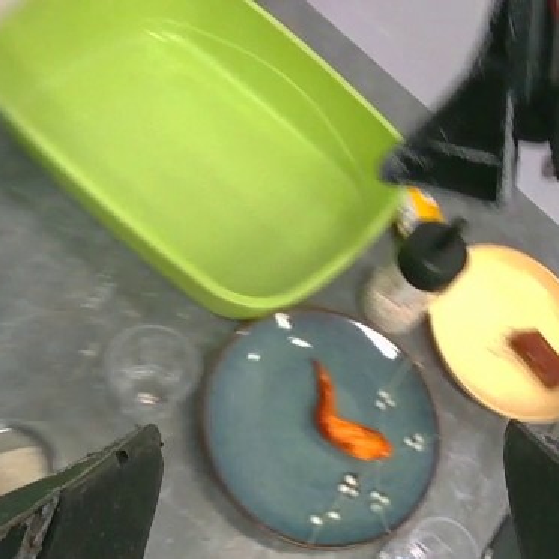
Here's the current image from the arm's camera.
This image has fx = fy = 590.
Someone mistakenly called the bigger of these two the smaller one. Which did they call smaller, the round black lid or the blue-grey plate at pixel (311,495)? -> The blue-grey plate
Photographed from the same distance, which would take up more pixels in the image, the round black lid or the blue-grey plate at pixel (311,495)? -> The blue-grey plate
